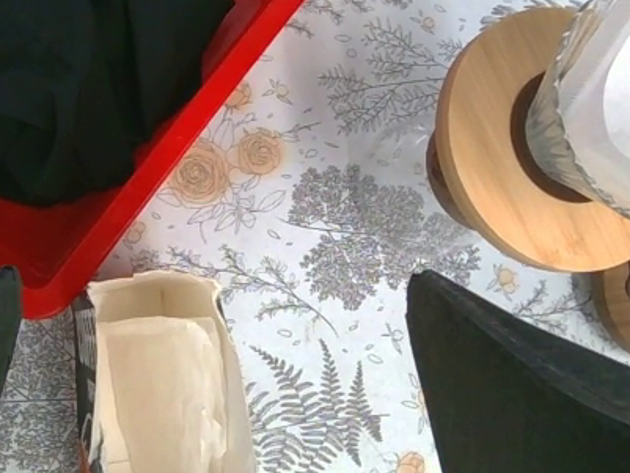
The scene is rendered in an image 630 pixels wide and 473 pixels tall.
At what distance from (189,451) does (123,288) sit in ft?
0.267

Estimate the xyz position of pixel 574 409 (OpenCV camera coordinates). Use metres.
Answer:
(0.030, 0.020, 0.086)

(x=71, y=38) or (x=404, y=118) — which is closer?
(x=71, y=38)

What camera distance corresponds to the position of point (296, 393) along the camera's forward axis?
40.9cm

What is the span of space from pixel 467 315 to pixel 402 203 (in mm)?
326

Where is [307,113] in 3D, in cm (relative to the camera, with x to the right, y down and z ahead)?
(-0.6, -7.8, 42.8)

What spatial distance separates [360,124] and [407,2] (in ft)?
0.311

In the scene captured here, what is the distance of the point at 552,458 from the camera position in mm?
93

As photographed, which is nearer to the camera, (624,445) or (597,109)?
(624,445)

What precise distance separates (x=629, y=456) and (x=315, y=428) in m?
0.349

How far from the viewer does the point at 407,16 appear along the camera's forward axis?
0.459m

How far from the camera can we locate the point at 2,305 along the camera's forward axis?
0.132 m

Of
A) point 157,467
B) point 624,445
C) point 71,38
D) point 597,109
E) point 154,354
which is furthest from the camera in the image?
point 71,38

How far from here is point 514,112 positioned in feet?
0.999

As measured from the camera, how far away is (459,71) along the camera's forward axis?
29.8cm

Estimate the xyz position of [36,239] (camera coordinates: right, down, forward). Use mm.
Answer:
(-156, 2, 363)

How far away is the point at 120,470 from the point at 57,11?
21.5 cm

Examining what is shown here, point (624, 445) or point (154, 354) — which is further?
point (154, 354)

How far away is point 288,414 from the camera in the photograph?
0.406 m

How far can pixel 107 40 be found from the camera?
0.335 metres

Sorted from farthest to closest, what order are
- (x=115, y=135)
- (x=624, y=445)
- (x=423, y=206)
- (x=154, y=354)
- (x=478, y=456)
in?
(x=423, y=206)
(x=115, y=135)
(x=154, y=354)
(x=478, y=456)
(x=624, y=445)

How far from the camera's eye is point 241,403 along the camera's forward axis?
27.9 cm

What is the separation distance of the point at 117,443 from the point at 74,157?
14.5 cm
